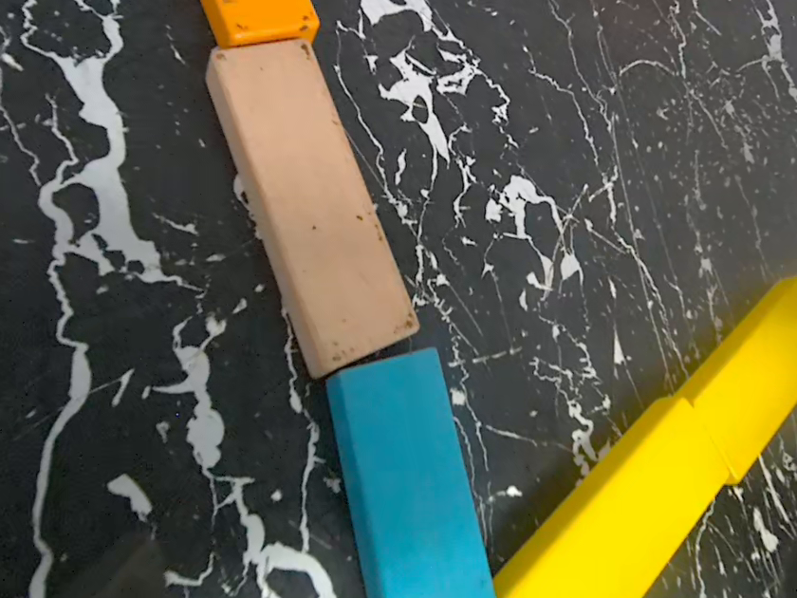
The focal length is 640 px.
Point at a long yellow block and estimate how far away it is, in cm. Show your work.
Pixel: (586, 566)
Endpoints: (616, 444), (703, 512)
Span in the image = sqrt((703 - 616)^2 + (512 - 444)^2) = 110 px
True span: about 3.3 cm
Depth = focal length * true span / span in the image = 640 * 3.3 / 110 = 19.2 cm
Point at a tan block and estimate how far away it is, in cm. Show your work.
Pixel: (289, 142)
Endpoints: (257, 44), (366, 355)
Span in the image = sqrt((366 - 257)^2 + (355 - 44)^2) = 330 px
True span: about 8.9 cm
Depth = focal length * true span / span in the image = 640 * 8.9 / 330 = 17.3 cm
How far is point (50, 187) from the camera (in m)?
0.162
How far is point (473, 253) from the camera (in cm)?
21.2
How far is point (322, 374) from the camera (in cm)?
16.7
